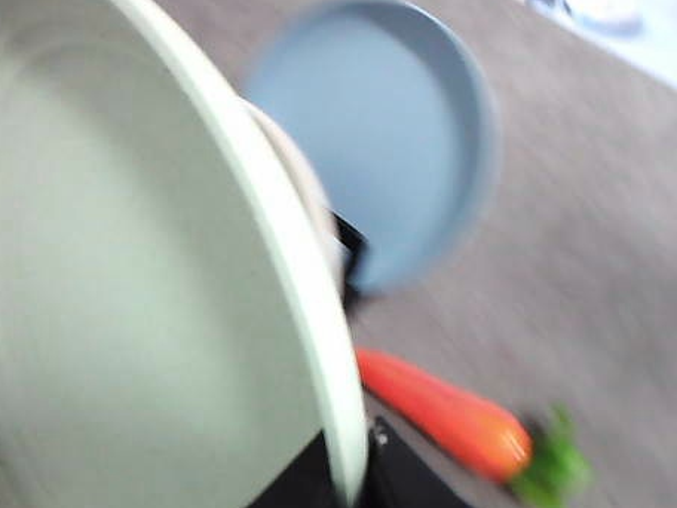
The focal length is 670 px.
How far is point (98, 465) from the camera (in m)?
0.200
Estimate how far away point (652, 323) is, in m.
0.558
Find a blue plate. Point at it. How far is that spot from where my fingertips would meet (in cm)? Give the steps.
Where the fingertips would meet: at (356, 439), depth ≈ 13.3 cm
Blue plate: at (391, 141), depth ≈ 48.5 cm
Forward = object depth - fingertip depth = 48.5 - 13.3 = 35.2 cm
Right of the fingertips ≈ 2.5 cm
Down from the fingertips ≈ -14.3 cm
Straight-line distance = sqrt(forward^2 + right^2 + down^2) = sqrt(35.2^2 + 2.5^2 + (-14.3)^2) = 38.1 cm
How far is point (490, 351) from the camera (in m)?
0.514
